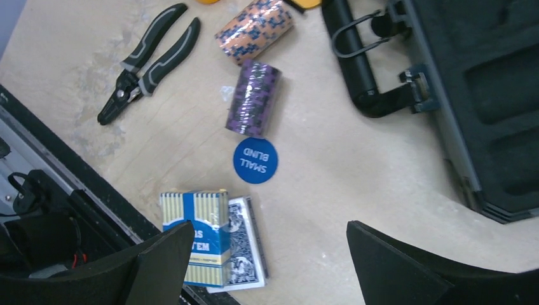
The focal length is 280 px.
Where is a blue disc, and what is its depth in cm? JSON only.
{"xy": [255, 159], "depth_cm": 28.8}
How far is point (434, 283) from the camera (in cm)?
6.8
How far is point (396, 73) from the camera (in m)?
0.251
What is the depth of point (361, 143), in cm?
26.1
